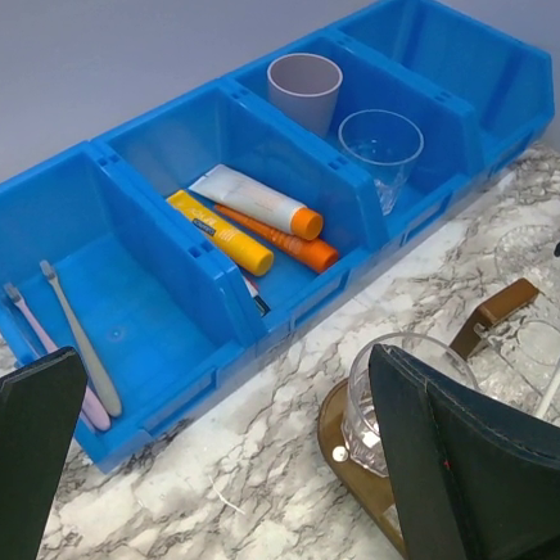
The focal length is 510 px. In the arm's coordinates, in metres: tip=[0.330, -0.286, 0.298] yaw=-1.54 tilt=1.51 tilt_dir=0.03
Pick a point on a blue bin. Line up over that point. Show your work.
Blue bin: at (156, 256)
Spot straight below the gripper: (237, 542)
Gap right in the picture ≈ -0.074 m
Gap up in the picture ≈ 0.225 m
Picture right, in the arm's axes = (cos(yaw), sin(yaw)) = (cos(-1.54), sin(-1.54)) = (0.031, -1.000)
Picture up, in the arm's axes = (-sin(yaw), cos(yaw)) = (1.000, 0.031)
Move = gap right · picture right + gap up · picture up = -0.074 · (0.031, -1.000) + 0.225 · (1.000, 0.031) = (0.223, 0.081) m
Goal = tip + move = (0.330, -0.286) + (0.223, 0.081) = (0.553, -0.205) m
Length of the move = √(0.223² + 0.081²) = 0.237 m
Lined up to begin with (within 0.02 m)? 0.237 ≥ 0.02, so no
